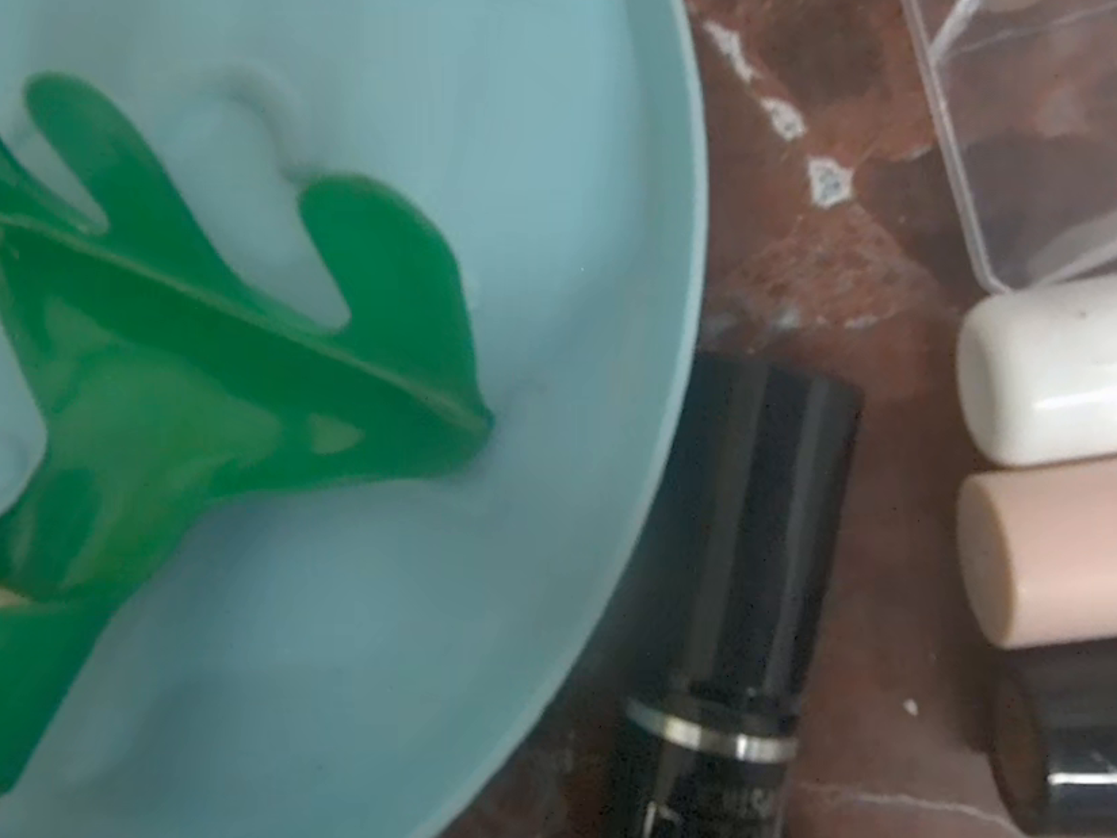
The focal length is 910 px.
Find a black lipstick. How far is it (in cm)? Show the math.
Location: (727, 581)
Edges: (619, 723), (792, 755)
Size in pixels = √((792 − 619)² + (755 − 723)²) = 176 px
Real size ≈ 1.9 cm
Depth = focal length × real size / size in pixels = 910 × 1.9 / 176 = 9.8 cm
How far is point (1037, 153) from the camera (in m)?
0.113
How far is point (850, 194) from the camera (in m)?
0.115
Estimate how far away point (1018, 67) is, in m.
0.114
